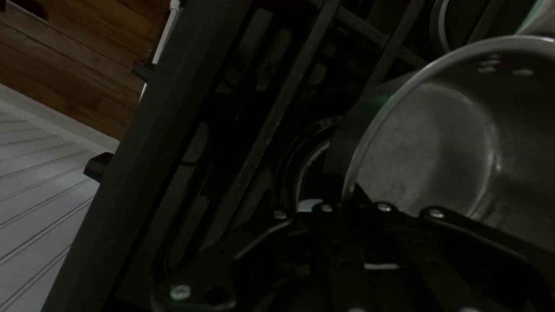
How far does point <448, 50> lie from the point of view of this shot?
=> ~26.6 cm
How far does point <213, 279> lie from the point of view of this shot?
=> ~8.9 cm
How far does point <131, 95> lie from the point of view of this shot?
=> ~111.1 cm
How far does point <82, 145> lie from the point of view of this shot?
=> ~94.2 cm
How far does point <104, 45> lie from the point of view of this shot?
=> ~107.4 cm
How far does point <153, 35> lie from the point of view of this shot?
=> ~108.8 cm
